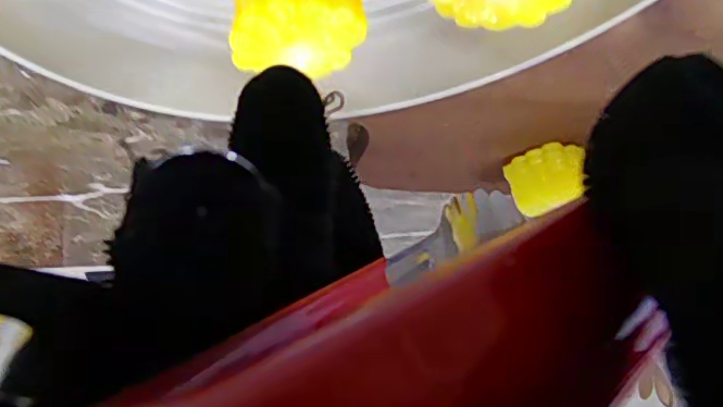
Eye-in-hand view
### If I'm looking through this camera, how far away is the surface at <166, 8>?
It's about 211 millimetres away.

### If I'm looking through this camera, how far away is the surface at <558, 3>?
It's about 191 millimetres away.

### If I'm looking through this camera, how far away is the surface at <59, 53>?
It's about 189 millimetres away.

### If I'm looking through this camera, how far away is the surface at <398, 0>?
It's about 233 millimetres away.

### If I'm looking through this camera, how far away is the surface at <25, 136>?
It's about 293 millimetres away.

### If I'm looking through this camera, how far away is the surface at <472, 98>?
It's about 313 millimetres away.

